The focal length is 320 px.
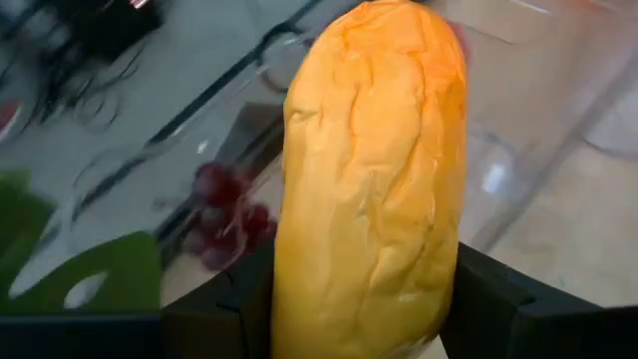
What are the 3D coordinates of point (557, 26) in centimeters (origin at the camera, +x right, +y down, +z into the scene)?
(21.4, -14.2, 28.9)

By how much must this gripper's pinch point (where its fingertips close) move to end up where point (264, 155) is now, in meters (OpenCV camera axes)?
(-0.059, -0.043, 0.168)

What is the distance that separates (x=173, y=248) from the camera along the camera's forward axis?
0.819 ft

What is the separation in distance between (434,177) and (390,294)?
0.027 meters

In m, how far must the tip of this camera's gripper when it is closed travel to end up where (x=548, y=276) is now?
0.159

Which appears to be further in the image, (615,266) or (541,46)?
(541,46)

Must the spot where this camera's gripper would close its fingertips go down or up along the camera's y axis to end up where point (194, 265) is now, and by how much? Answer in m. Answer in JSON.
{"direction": "down", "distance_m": 0.043}

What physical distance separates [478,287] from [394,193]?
27 mm

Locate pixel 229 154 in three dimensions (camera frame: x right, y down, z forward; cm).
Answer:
(-8.1, -2.5, 28.5)

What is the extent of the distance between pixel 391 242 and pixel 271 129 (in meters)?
0.232

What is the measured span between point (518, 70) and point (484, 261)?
0.857ft

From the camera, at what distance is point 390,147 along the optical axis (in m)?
0.070

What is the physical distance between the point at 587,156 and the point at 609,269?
0.266 feet

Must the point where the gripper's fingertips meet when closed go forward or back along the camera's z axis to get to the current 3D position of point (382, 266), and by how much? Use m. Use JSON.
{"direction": "back", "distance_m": 0.042}

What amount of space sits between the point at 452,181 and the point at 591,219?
0.198 meters

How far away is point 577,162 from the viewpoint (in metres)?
0.226

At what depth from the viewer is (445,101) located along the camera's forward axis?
73 mm

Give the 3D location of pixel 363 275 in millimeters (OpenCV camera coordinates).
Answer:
(9, 20, 68)

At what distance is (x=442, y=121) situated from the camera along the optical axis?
73 mm

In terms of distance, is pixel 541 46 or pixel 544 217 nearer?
pixel 544 217

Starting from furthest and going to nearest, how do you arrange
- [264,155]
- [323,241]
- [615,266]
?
[264,155], [615,266], [323,241]

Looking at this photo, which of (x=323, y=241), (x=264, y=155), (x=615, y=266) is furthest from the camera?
(x=264, y=155)

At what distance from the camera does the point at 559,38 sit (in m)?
0.283

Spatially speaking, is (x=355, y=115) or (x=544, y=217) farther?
(x=544, y=217)

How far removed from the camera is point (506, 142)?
243 mm

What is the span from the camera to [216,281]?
0.069m

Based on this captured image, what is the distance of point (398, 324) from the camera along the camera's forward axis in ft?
0.232
